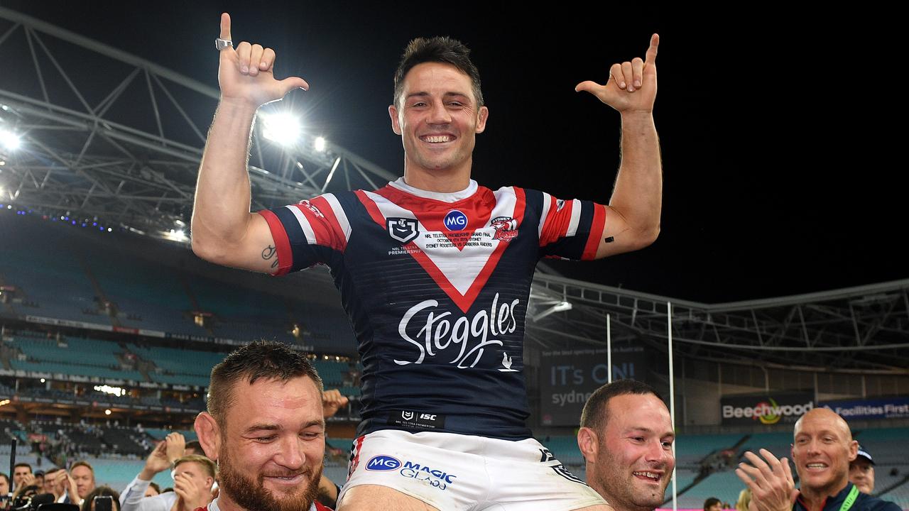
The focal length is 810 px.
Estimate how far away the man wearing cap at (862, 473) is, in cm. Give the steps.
Edge pixels: (861, 446), (860, 491)
Actual size ≈ 33.1 cm
Size in pixels = √((861 − 860)² + (491 − 446)²) = 45 px
Depth = focal length × actual size / size in pixels = 810 × 33.1 / 45 = 595.8 cm
